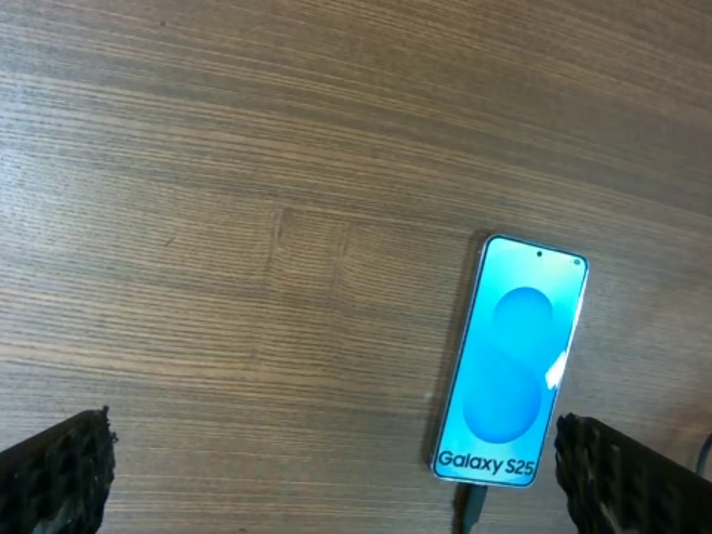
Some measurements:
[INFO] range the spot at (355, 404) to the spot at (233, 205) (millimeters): 129
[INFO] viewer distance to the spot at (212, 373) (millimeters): 251
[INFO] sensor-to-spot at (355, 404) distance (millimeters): 272
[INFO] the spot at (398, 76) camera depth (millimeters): 263
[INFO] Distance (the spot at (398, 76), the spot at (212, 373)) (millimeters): 188
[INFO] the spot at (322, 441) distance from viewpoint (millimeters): 269
